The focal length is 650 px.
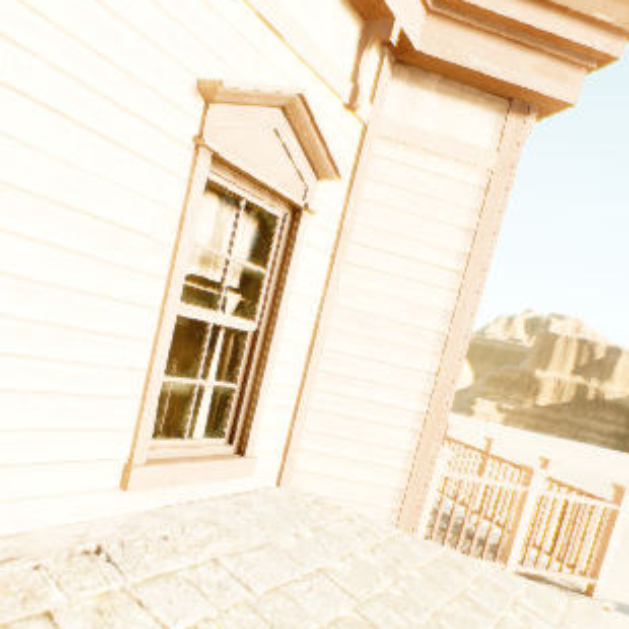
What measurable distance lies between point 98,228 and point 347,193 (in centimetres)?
240

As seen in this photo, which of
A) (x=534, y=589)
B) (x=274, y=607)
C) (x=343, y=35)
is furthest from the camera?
(x=534, y=589)

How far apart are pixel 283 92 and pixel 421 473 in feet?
10.2

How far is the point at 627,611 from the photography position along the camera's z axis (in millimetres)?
18056

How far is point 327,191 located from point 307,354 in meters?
1.15

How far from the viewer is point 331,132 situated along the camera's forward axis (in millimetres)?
4572

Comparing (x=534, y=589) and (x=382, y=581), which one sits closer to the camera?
(x=382, y=581)

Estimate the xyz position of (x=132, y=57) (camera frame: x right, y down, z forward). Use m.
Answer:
(-0.80, -1.09, 2.92)

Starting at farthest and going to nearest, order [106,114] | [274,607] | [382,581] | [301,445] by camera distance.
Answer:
[301,445] → [382,581] → [274,607] → [106,114]

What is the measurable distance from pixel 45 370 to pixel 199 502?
5.21 feet

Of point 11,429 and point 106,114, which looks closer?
point 11,429

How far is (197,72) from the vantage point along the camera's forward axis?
3308 mm

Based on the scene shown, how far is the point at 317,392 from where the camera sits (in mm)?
5019

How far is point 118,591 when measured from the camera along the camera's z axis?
2.66 meters

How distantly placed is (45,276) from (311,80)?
228 centimetres

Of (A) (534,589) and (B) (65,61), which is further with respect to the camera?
(A) (534,589)

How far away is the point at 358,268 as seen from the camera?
5.10m

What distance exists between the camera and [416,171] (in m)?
5.22

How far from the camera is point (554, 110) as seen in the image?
551 centimetres

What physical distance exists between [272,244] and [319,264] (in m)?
0.55

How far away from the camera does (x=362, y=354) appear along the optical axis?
512 centimetres

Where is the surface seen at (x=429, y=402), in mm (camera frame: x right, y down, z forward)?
(886, 736, 5305)

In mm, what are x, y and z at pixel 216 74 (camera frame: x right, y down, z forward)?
(-519, -1178, 3432)
